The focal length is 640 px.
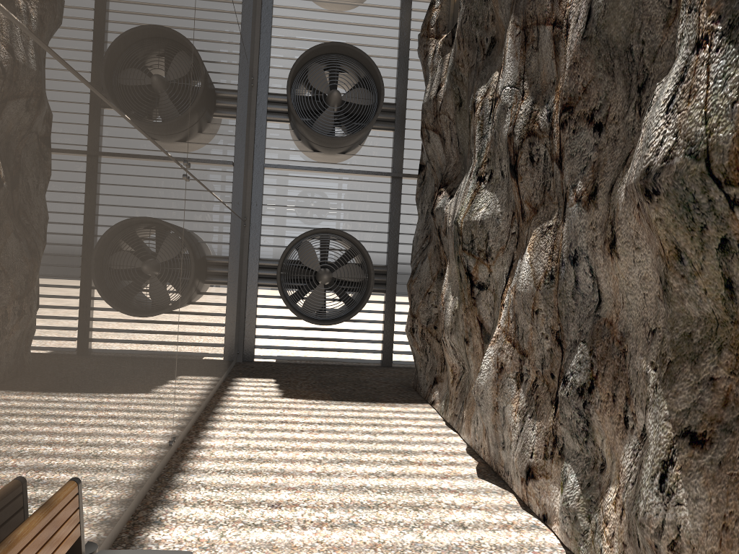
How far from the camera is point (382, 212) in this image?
1188cm

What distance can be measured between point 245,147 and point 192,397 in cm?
553

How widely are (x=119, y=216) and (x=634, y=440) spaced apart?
3.13 meters

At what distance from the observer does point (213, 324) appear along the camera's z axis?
7.92m

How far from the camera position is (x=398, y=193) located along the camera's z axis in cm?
1196

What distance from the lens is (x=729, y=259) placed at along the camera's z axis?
9.03ft

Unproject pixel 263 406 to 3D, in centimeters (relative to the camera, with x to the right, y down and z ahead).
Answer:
(-133, 162, 798)

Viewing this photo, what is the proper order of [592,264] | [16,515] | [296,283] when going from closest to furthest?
1. [16,515]
2. [592,264]
3. [296,283]

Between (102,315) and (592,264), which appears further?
(592,264)

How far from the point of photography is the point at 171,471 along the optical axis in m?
5.31

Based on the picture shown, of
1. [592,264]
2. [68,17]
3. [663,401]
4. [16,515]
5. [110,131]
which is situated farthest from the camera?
[592,264]

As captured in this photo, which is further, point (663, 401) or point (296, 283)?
point (296, 283)

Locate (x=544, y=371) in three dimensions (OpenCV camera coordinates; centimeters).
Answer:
(134, 72, 490)

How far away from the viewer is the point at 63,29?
262 cm

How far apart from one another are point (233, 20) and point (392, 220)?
191 inches

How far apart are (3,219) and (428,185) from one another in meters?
8.14

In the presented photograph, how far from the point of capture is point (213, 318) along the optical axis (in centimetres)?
782

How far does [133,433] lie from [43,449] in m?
1.56

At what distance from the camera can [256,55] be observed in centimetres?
1155

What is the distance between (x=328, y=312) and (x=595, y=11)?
8568 millimetres

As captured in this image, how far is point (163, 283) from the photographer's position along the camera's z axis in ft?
15.8

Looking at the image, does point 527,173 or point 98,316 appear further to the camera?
point 527,173

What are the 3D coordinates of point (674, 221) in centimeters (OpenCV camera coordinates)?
(141, -26, 296)
